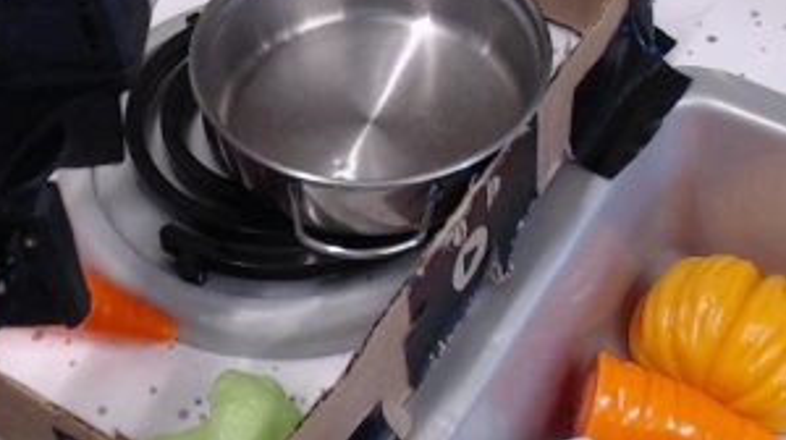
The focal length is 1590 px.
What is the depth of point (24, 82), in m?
0.359
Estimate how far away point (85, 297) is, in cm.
38.7
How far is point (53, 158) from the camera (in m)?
0.435
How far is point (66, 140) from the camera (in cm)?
43.0
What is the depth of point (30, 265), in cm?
36.2
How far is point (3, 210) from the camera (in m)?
0.353
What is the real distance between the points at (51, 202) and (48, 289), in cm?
2.3
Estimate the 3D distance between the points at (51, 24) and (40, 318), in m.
0.084
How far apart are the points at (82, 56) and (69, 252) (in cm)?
5.0
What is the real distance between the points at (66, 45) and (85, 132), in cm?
8.0
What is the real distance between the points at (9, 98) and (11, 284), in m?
0.050
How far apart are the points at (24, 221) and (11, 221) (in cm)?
0.3
